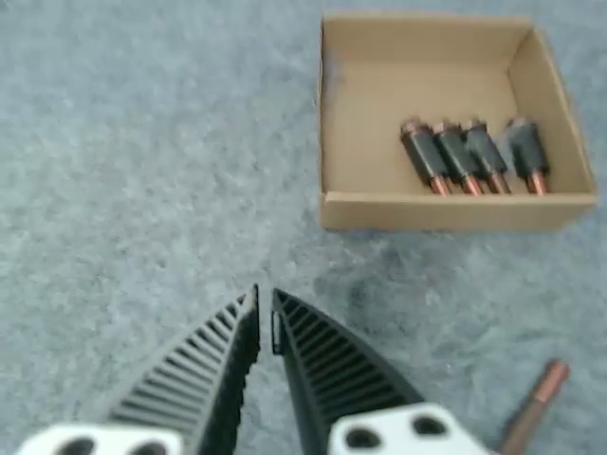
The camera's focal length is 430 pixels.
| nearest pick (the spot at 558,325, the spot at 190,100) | spot at 558,325 |
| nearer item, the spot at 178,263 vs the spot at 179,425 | spot at 179,425 |
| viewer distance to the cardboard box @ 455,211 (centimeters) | 23 |
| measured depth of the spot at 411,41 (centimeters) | 30 |
